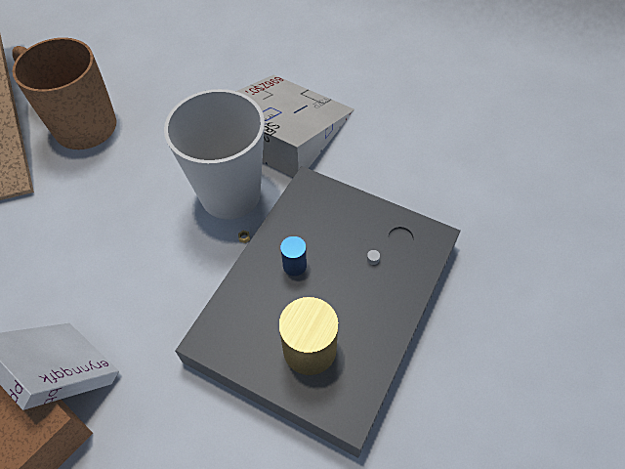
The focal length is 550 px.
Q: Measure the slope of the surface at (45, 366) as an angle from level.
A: Approx. 53 deg
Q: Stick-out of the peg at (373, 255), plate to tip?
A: Approx. 0.3 inches
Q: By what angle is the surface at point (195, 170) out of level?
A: Approx. 82 deg
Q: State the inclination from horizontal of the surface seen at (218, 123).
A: Approx. 82 deg
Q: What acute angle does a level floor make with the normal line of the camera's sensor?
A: Approx. 58 deg
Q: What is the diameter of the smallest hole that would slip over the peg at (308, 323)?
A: Approx. 1.5 inches
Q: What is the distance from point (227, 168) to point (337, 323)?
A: Approx. 5.8 inches
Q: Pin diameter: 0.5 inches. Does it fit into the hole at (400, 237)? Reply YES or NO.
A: YES
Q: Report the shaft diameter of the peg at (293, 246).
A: Approx. 0.7 inches
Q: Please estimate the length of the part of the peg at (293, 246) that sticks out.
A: Approx. 1.1 inches
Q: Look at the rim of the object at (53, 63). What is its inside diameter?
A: Approx. 2.6 inches
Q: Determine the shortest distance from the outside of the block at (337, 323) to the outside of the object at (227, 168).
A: Approx. 0.9 inches
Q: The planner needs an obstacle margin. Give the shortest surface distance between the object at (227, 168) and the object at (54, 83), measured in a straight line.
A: Approx. 4.1 inches
